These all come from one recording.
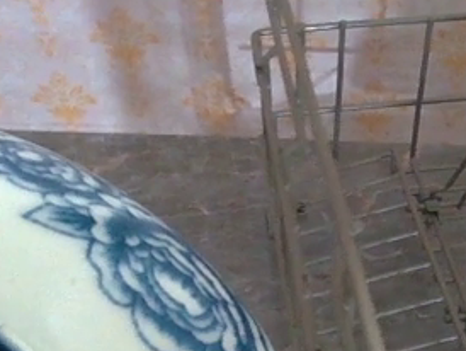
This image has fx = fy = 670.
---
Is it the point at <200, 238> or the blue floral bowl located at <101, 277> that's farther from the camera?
That's the point at <200, 238>.
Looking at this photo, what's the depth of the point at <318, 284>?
Close to 49.1 centimeters.
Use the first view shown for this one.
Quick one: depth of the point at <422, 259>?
I'd estimate 49.9 centimeters.
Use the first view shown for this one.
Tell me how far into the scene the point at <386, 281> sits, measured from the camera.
48.4 centimeters from the camera.
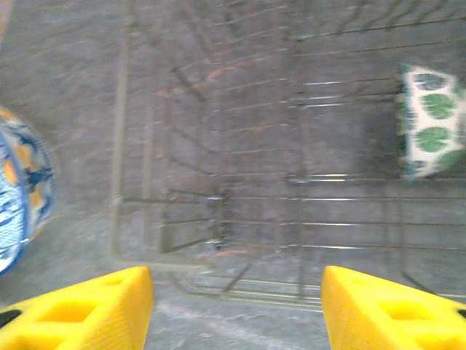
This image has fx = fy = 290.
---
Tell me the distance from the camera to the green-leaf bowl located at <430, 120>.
That's 23.2 centimeters.
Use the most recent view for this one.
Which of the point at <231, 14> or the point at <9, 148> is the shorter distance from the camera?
The point at <9, 148> is closer.
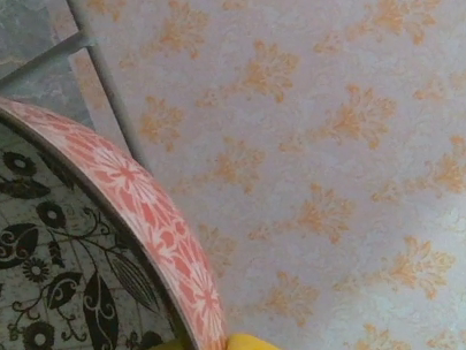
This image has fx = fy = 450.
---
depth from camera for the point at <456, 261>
Approximately 39.4 centimeters.
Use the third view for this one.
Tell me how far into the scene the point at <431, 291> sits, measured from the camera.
It's 40.4 centimeters away.
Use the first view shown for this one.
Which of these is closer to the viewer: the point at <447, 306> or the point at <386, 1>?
Should be the point at <447, 306>.
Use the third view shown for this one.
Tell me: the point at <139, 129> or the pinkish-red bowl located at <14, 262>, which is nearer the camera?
Closer: the pinkish-red bowl located at <14, 262>
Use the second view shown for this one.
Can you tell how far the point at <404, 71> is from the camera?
I'd say 24.9 centimeters.
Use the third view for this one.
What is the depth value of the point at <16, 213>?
It's roughly 12.2 centimeters from the lens.
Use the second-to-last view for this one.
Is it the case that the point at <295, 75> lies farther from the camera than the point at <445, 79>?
Yes
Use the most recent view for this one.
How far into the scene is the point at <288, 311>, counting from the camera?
It's roughly 45.0 centimeters from the lens.
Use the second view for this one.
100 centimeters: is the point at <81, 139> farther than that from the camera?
No
